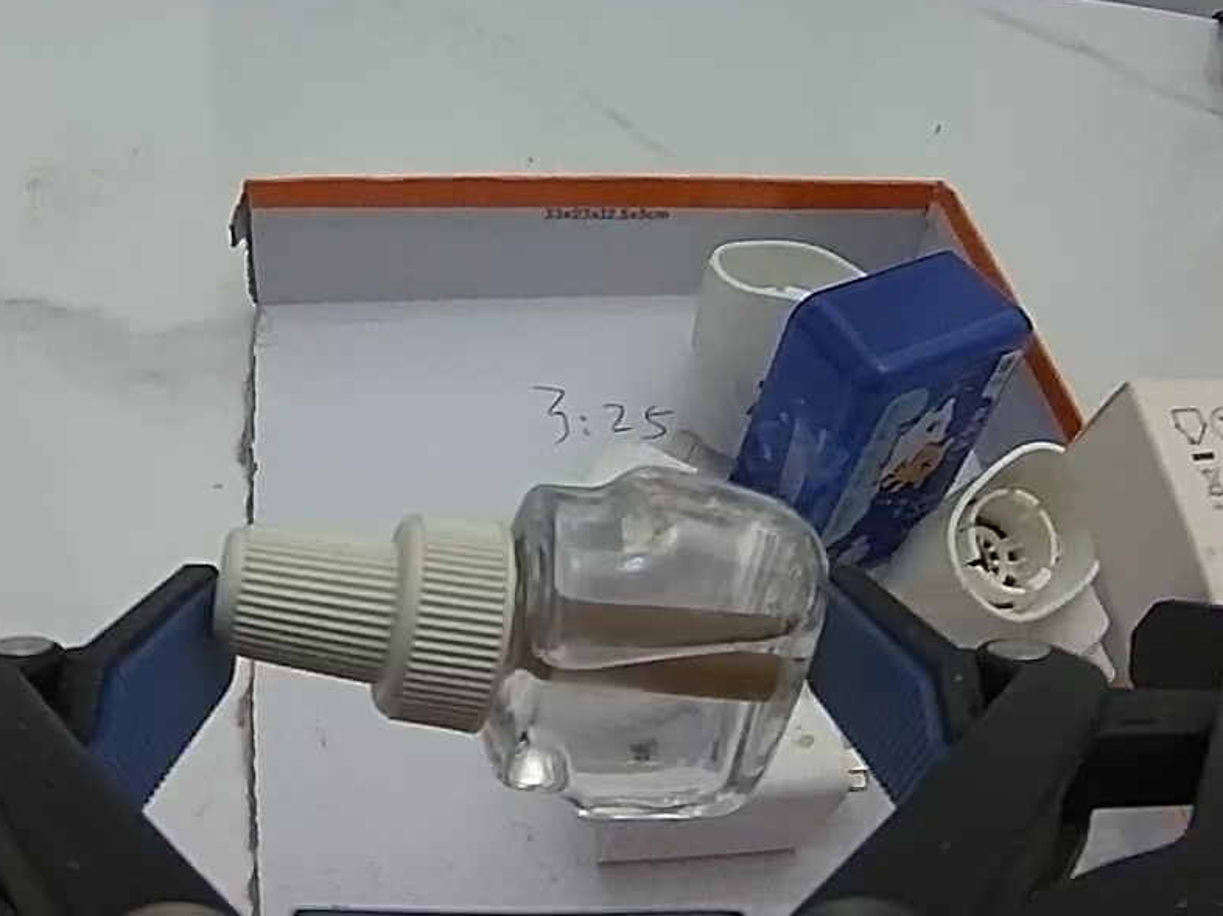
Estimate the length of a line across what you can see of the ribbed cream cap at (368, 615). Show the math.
Physical span ~ 3.4 cm
Edge pixels: (216, 599), (510, 630)
Span in pixels = sqrt((510 - 216)**2 + (630 - 599)**2) = 296 px
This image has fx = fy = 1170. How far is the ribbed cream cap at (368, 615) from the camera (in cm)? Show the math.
Distance = focal length * physical span / span in pixels = 1170 * 3.4 / 296 = 13.4 cm
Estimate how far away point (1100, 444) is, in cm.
18.4
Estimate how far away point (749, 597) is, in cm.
13.1
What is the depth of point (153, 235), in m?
0.39
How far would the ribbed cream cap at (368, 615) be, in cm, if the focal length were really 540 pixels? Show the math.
Distance = focal length * physical span / span in pixels = 540 * 3.4 / 296 = 6.2 cm
